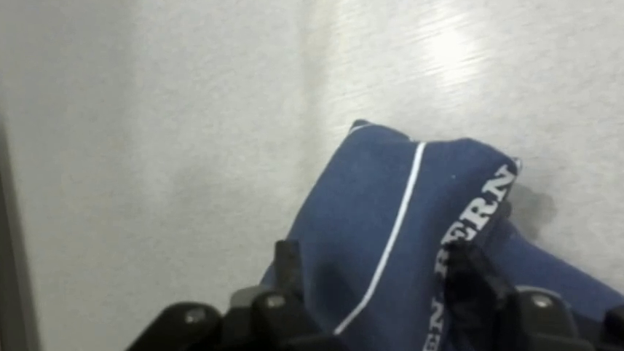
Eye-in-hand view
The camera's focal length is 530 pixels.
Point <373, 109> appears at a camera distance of 21.8 centimeters.
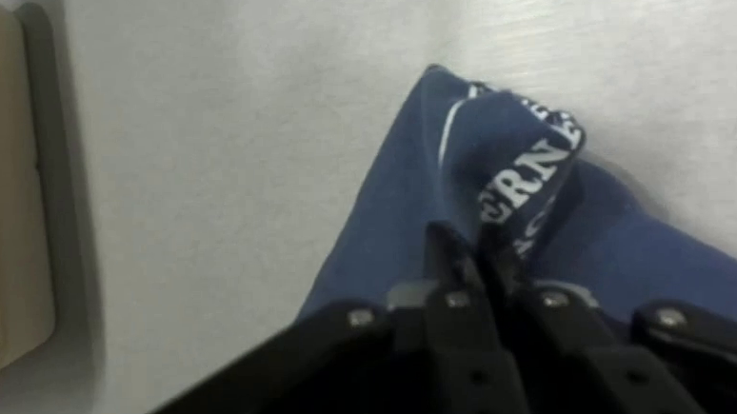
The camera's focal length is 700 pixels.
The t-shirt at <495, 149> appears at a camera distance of 17.2 centimeters.
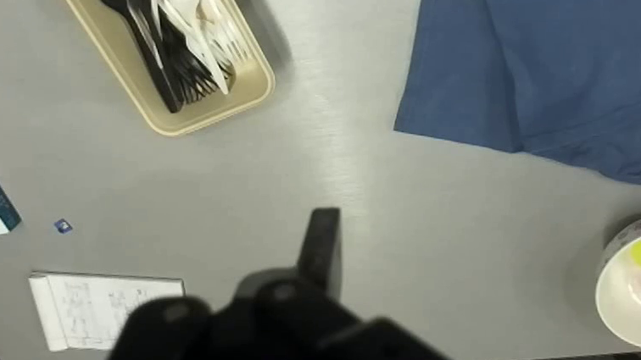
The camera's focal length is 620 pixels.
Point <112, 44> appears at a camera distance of 65.3 centimeters.
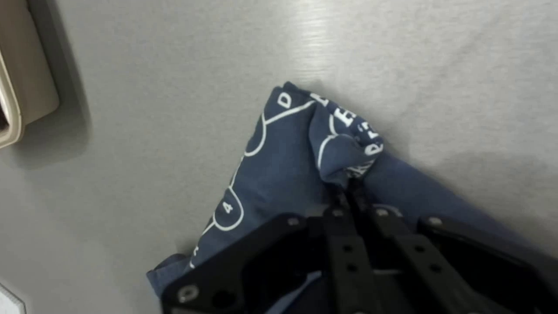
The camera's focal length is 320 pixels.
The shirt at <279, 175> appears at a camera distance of 17.3 centimeters.
